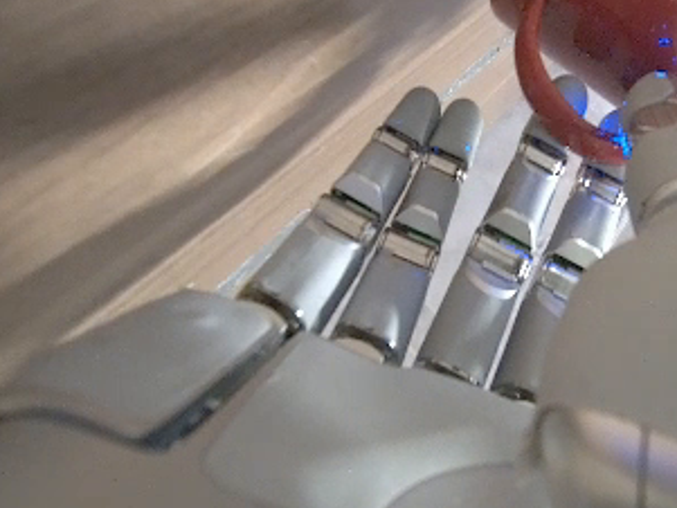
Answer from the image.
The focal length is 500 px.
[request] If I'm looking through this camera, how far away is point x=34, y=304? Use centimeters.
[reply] 12.4 centimeters.
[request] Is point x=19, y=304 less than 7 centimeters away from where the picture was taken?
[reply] No.
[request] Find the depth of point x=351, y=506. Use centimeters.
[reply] 5.6 centimeters.
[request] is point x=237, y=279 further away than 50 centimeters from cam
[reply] No.
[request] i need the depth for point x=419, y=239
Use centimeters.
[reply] 12.2 centimeters.
